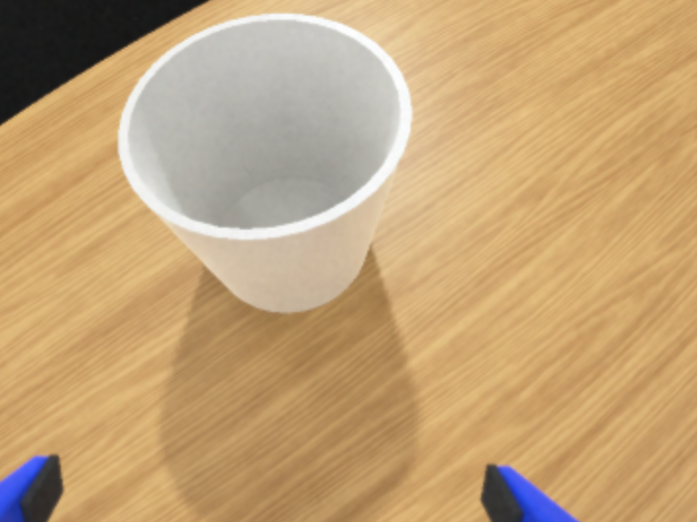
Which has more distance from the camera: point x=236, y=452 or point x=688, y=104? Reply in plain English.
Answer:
Point x=688, y=104 is the more distant one.
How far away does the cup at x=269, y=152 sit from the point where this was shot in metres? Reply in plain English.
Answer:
About 0.257m.
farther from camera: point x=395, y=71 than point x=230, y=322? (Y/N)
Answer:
N.
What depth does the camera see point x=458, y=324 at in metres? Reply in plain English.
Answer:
0.242m from the camera.
